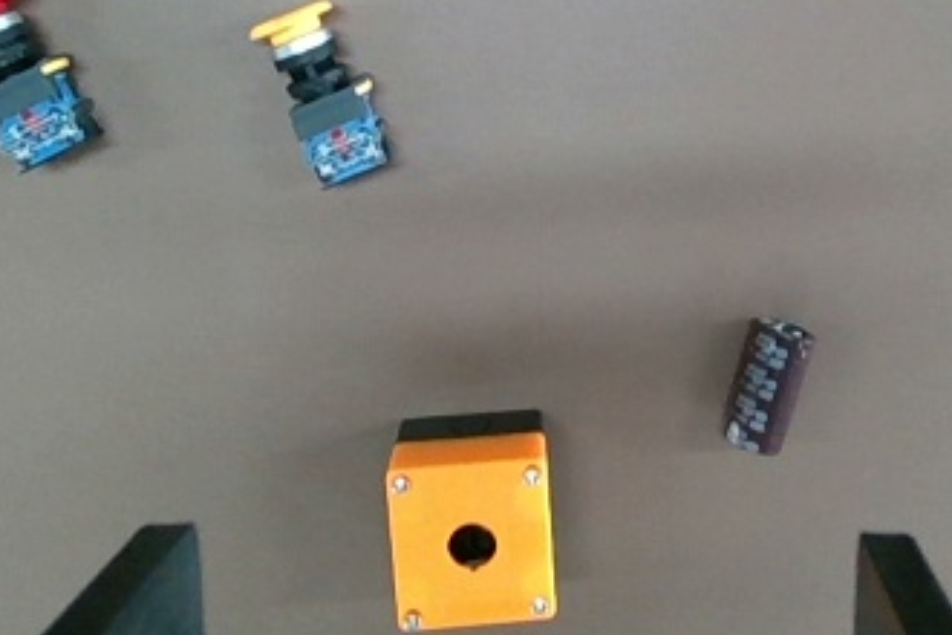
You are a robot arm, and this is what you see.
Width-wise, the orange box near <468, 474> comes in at three inches.
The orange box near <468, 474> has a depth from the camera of twenty inches.
